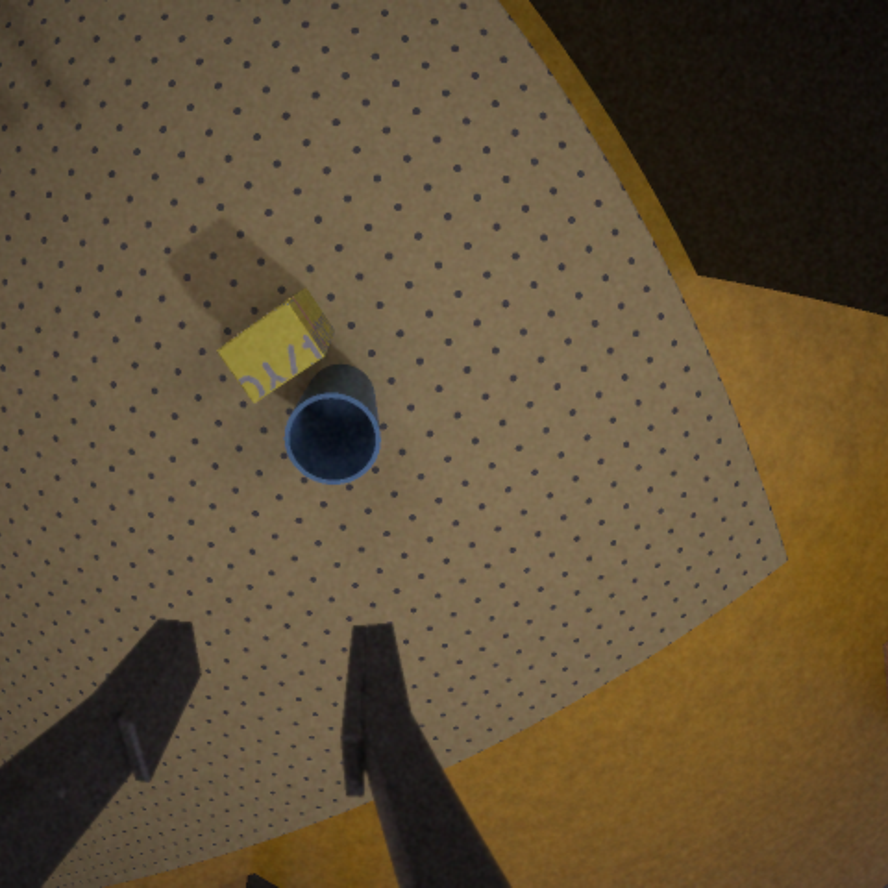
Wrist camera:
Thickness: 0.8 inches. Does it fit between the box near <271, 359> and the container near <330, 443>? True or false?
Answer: false
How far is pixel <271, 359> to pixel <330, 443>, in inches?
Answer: roughly 2.8 inches
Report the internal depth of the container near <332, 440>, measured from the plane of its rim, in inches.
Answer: roughly 2.6 inches
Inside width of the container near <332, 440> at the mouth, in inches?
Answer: roughly 1.5 inches
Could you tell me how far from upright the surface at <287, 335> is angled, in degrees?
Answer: roughly 90 deg
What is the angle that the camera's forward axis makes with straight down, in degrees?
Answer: roughly 21 deg
